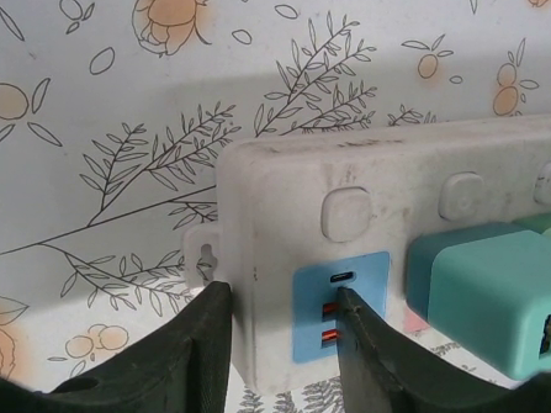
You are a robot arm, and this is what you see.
Of the pair the spot at pixel <364, 340> and the spot at pixel <459, 282>, the one farther out is the spot at pixel <459, 282>.
The spot at pixel <227, 359> has a depth from the camera of 134 millimetres.
From the viewpoint of this photo, the spot at pixel <63, 217> is 137 millimetres away.
The estimated depth of the spot at pixel <360, 38> from the camera is 159 millimetres.
The z-distance from the camera to the spot at pixel <78, 319> is 148 millimetres.
